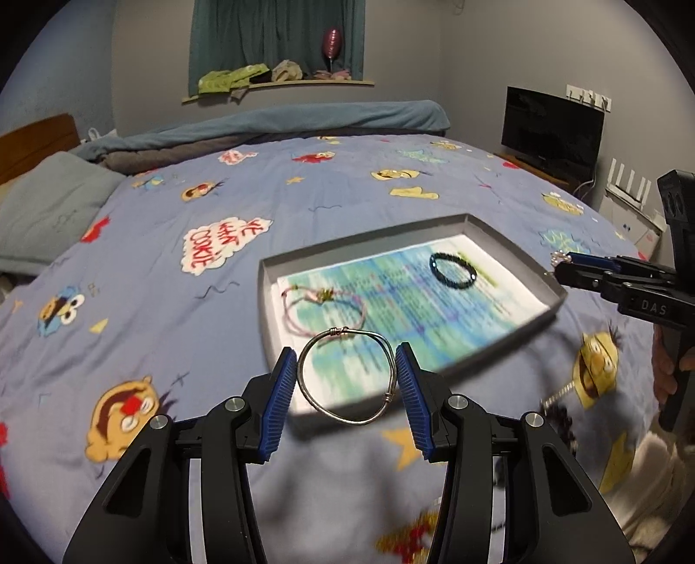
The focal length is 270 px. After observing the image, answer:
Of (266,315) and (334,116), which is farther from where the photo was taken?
(334,116)

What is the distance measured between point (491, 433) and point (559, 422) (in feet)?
0.672

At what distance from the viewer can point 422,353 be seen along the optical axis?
22.4cm

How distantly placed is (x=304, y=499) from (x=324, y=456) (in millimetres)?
36

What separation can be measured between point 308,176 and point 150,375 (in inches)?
21.24

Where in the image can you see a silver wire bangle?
(347, 375)

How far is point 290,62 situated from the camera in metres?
1.769

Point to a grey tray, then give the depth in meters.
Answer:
(499,251), 0.310 meters

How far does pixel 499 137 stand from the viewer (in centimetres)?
147.5

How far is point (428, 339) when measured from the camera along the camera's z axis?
0.772 ft

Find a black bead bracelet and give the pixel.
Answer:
(453, 269)

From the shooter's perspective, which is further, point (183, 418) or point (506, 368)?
point (506, 368)

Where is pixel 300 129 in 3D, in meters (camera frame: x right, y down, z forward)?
(-0.200, -0.674, 0.993)

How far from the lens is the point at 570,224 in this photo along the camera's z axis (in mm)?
425

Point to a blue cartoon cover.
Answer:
[303, 195]

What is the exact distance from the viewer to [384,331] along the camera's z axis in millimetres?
246

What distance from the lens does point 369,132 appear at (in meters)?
1.068

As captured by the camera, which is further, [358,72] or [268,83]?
[358,72]

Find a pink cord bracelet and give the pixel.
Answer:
[324,309]

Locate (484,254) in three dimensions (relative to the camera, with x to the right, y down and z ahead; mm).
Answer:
(187, -45, 329)

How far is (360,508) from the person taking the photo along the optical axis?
0.132 m

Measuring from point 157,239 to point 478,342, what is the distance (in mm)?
505

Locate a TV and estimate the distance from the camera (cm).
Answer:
(551, 128), 99.8 cm
